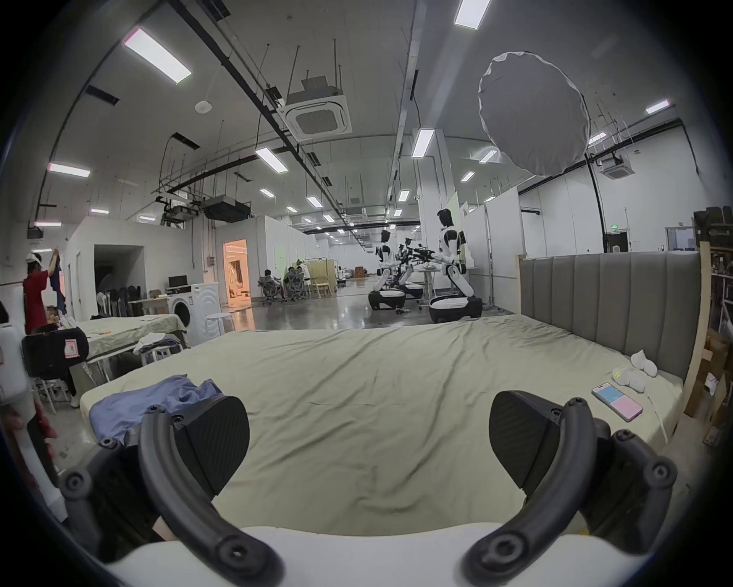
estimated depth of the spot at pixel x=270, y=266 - 291.6 in
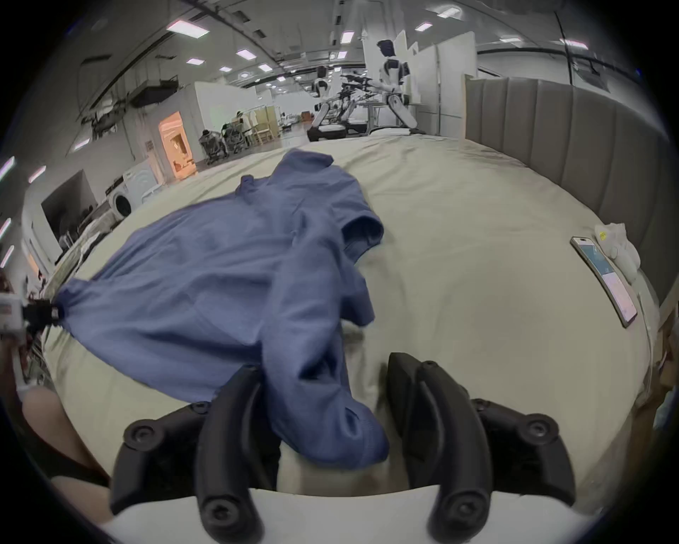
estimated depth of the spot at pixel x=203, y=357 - 4.4 in
